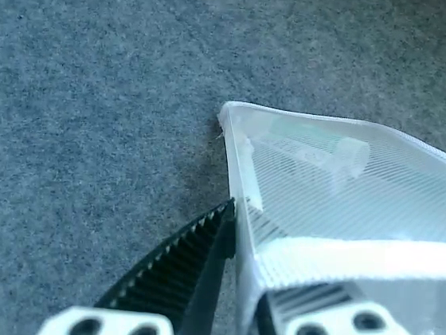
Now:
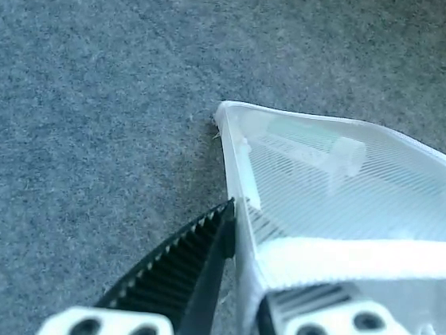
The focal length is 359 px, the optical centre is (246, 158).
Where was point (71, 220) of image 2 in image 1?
[96, 214]
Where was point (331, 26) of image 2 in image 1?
[364, 41]
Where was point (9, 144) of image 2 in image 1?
[41, 135]
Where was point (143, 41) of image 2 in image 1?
[178, 42]
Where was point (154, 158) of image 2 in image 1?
[180, 158]
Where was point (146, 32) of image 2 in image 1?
[181, 33]
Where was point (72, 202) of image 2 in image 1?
[98, 196]
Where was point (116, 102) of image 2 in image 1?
[147, 101]
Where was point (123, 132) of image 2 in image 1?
[152, 131]
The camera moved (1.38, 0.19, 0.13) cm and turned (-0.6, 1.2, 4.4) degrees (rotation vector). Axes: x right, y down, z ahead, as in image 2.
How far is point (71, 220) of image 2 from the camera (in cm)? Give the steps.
Same point in image 1: (96, 214)
Lens distortion: small
With the camera's turn undone = (96, 214) rotated by (0.6, -1.2, -4.4) degrees = (92, 222)
Shift in x = 92 - 71 = 21 px
Pixels from centre = 92 - 246 = -154 px
Depth = (focal length × move right - pixels from centre × move ahead) / shift = (359 × 1.38 - (-154) × 0.13) / 21 = (495.42 - (-20.02)) / 21 = 515.44 / 21 = 24.5 cm
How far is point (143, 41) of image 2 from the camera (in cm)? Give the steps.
Same point in image 1: (178, 42)
Lens distortion: small
With the camera's turn undone = (178, 42) rotated by (0.6, -1.2, -4.4) degrees = (161, 43)
Shift in x = 161 - 143 = 18 px
Pixels from centre = 161 - 246 = -85 px
Depth = (focal length × move right - pixels from centre × move ahead) / shift = (359 × 1.38 - (-85) × 0.13) / 18 = (495.42 - (-11.05)) / 18 = 506.47 / 18 = 28.1 cm
